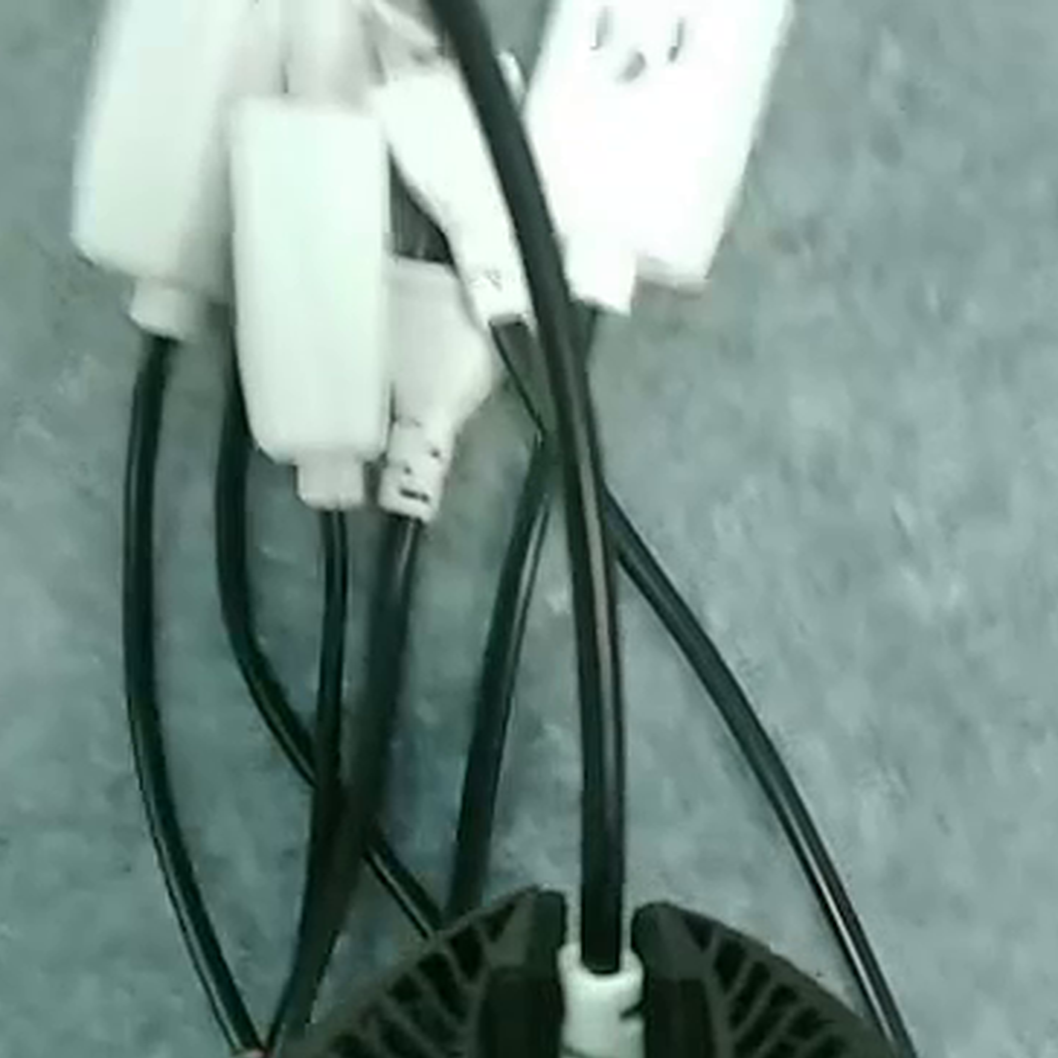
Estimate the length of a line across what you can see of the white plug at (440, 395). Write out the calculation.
True span: about 3.7 cm
Endpoints: (433, 516), (448, 269)
Span in pixels = sqrt((448 - 433)^2 + (516 - 269)^2) = 247 px
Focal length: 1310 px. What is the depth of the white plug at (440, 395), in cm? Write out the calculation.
Distance = focal length * true span / span in pixels = 1310 * 3.7 / 247 = 19.6 cm
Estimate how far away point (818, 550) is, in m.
0.195
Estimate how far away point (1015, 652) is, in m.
0.187
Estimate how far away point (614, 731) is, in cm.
12.2
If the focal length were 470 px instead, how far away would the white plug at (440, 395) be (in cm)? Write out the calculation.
Distance = focal length * true span / span in pixels = 470 * 3.7 / 247 = 7.0 cm
